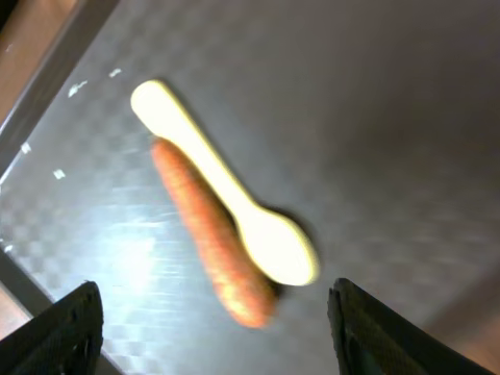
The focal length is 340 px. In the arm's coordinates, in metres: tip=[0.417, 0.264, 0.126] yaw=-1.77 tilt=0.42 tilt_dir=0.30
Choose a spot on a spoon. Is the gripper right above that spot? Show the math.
Spoon: pixel (276, 241)
Where the gripper would land: (250, 229)
Offset right in the picture ≈ 0.016 m
Offset up in the picture ≈ -0.007 m
Picture right, in the arm's axes = (cos(yaw), sin(yaw)) = (cos(-1.77), sin(-1.77)) = (-0.198, -0.980)
Picture up, in the arm's axes = (-sin(yaw), cos(yaw)) = (0.980, -0.198)
Move = offset right * picture right + offset up * picture up = 0.016 * (-0.198, -0.980) + (-0.007) * (0.980, -0.198) = (-0.010, -0.014) m
New position = tip + move = (0.417, 0.264) + (-0.010, -0.014) = (0.407, 0.250) m
Distance to move = sqrt((-0.010)^2 + (-0.014)^2) = 0.017 m
Lined up (within 0.02 m)? 0.017 < 0.02, so yes
